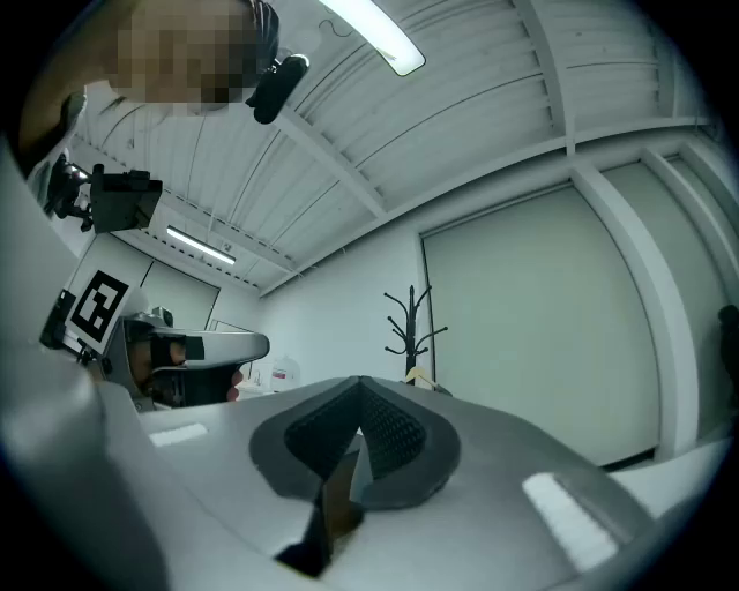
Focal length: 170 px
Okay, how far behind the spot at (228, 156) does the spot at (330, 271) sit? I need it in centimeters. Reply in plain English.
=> Measured from the camera, the spot at (330, 271) sits behind the spot at (228, 156) by 113 centimeters.
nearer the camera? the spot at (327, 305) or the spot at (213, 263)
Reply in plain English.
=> Out of the spot at (327, 305) and the spot at (213, 263), closest to the camera is the spot at (327, 305).
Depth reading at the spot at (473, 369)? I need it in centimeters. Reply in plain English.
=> The estimated depth of the spot at (473, 369) from the camera is 102 centimeters.
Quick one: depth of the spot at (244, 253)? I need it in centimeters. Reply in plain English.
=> From the look of it, the spot at (244, 253) is 268 centimeters from the camera.
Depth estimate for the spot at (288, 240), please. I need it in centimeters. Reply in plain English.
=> The picture puts the spot at (288, 240) at a depth of 241 centimeters.
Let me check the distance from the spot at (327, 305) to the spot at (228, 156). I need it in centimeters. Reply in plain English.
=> The segment joining the spot at (327, 305) and the spot at (228, 156) has a length of 202 centimeters.
